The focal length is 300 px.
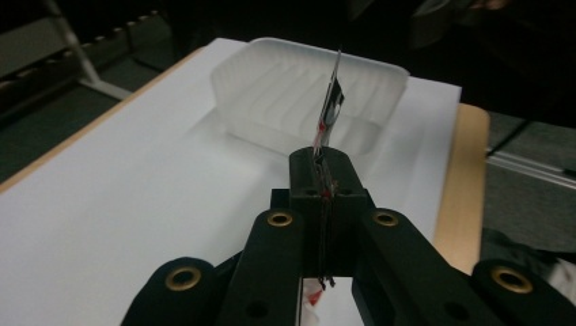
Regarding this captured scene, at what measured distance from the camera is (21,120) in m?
1.516

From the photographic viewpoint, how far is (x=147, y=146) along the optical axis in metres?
0.426

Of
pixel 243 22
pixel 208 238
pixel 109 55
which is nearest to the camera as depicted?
pixel 208 238

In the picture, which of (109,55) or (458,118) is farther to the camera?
(109,55)

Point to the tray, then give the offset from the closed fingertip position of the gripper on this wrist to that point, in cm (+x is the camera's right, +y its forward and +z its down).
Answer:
(272, 82), offset (-3.2, 30.2, -12.2)

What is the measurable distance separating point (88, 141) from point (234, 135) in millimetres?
220

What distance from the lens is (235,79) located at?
1.400 ft

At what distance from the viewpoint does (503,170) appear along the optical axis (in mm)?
1205

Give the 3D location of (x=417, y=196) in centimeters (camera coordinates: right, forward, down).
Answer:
(15.6, 35.3, 4.0)

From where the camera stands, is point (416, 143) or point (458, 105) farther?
point (458, 105)

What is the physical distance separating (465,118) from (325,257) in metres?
0.487

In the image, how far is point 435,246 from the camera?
32.5 cm

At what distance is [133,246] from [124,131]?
21.0 centimetres

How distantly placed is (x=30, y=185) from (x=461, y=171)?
1.873 feet

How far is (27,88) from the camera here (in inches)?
67.36

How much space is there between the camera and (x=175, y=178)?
38.3cm

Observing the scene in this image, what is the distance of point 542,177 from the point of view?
3.823 feet

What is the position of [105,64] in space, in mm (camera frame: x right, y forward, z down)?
(-1185, 1897, -641)
